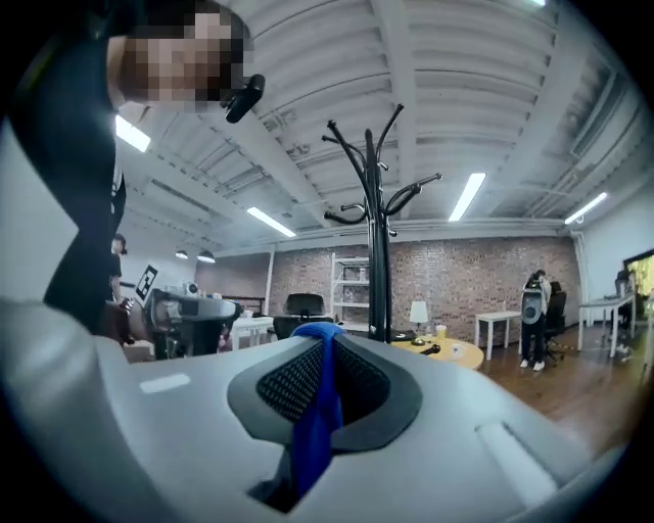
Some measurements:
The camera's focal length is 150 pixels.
The point at (342, 264) sits 3.39 metres from the camera.
Checking the point at (265, 320) against the point at (448, 259), the one with less depth is the point at (265, 320).
Comparing the point at (417, 343) with the point at (292, 161), the nearer to the camera is the point at (417, 343).
Judging by eye, the point at (472, 268) is 2.54 metres from the camera.
The point at (448, 259) and the point at (369, 199) sit about 3.37 metres from each other.
The point at (369, 199) is at a depth of 0.39 metres.
